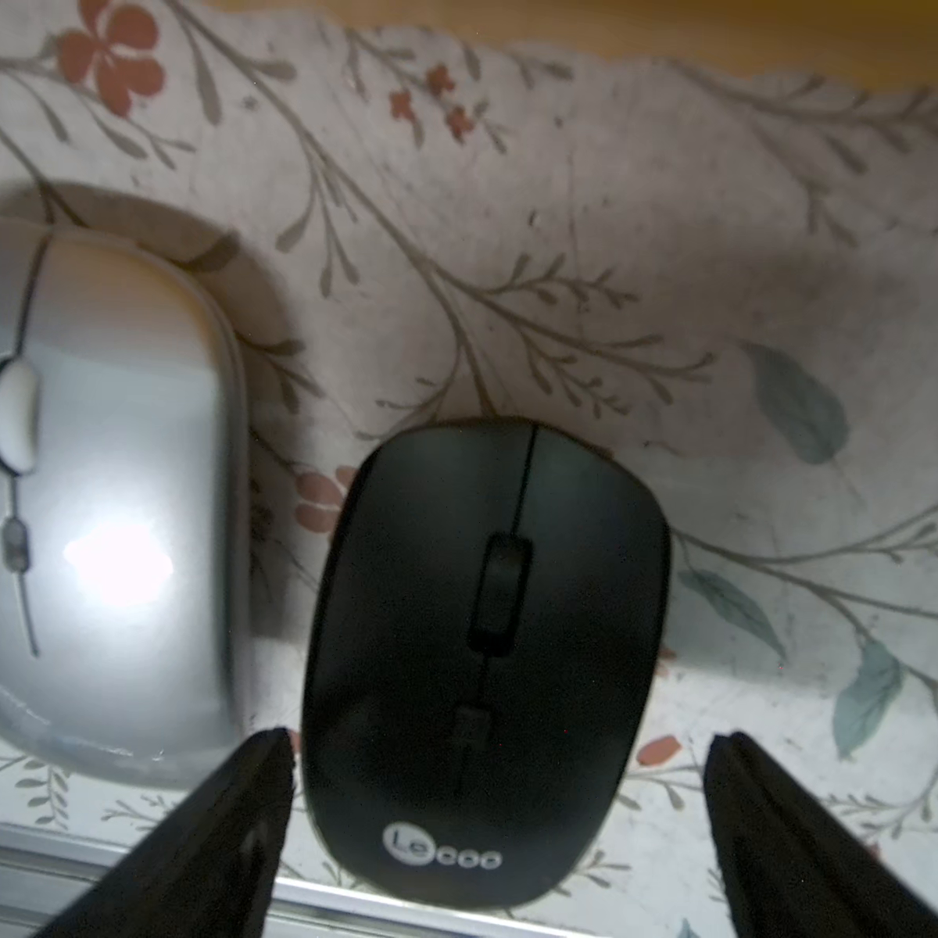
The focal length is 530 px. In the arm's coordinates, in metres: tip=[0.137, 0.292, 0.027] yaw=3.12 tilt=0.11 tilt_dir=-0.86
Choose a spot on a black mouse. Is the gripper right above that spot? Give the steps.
Black mouse: at (492, 594)
Spot straight below the gripper: (508, 759)
Error right in the image ≈ -0.003 m
Error up in the image ≈ 0.034 m
Image right, in the arm's axes = (cos(yaw), sin(yaw)) = (cos(3.12), sin(3.12)) = (-1.000, 0.022)
Image up, in the arm's axes = (-sin(yaw), cos(yaw)) = (-0.022, -1.000)
Move = error right × image right + error up × image up = -0.003 × (-1.000, 0.022) + 0.034 × (-0.022, -1.000) = (0.002, -0.034) m
New position = tip + move = (0.137, 0.292) + (0.002, -0.034) = (0.139, 0.258) m
Distance to move = √(0.002² + (-0.034)²) = 0.034 m
Lined up (within 0.02 m)? 0.034 ≥ 0.02, so no
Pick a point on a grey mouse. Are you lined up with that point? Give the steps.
Grey mouse: at (55, 385)
Spot straight below the gripper: (508, 759)
Error right in the image ≈ -0.065 m
Error up in the image ≈ 0.064 m
Image right, in the arm's axes = (cos(yaw), sin(yaw)) = (cos(3.12), sin(3.12)) = (-1.000, 0.022)
Image up, in the arm's axes = (-sin(yaw), cos(yaw)) = (-0.022, -1.000)
Move = error right × image right + error up × image up = -0.065 × (-1.000, 0.022) + 0.064 × (-0.022, -1.000) = (0.064, -0.065) m
New position = tip + move = (0.137, 0.292) + (0.064, -0.065) = (0.201, 0.227) m
Distance to move = √(0.064² + (-0.065)²) = 0.091 m
Lined up (within 0.02 m)? 0.091 ≥ 0.02, so no
